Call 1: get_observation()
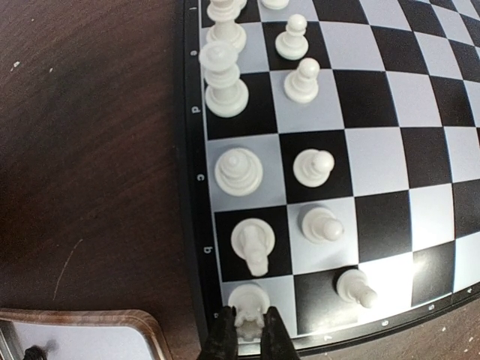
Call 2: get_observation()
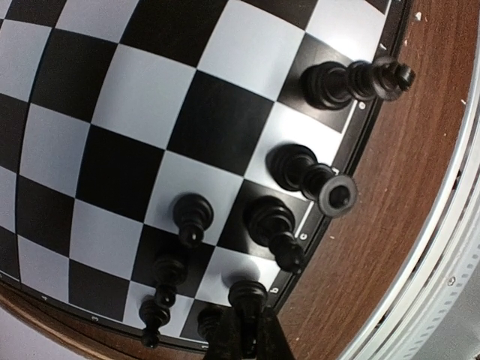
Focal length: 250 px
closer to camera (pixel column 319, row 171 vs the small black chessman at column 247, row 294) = pixel column 319, row 171
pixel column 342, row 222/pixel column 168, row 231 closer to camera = pixel column 168, row 231
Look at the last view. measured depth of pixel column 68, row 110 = 8 cm
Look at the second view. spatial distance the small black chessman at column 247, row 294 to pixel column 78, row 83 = 11 cm
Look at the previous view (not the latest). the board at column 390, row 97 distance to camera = 11 cm
